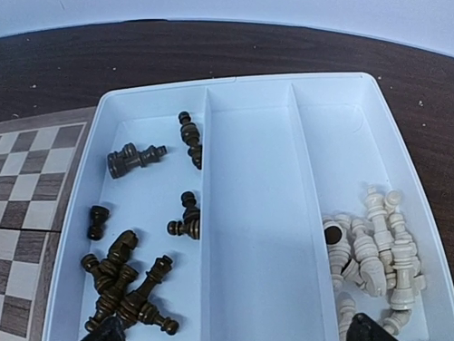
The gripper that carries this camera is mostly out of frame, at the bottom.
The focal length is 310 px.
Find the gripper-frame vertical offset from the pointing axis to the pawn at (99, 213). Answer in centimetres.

4 down

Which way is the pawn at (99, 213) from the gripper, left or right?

left

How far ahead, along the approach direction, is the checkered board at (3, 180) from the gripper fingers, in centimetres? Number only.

16

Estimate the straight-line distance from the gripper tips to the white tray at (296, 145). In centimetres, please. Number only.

20

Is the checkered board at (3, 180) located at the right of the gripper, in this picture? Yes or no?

No

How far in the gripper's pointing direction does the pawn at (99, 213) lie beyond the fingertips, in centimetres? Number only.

14

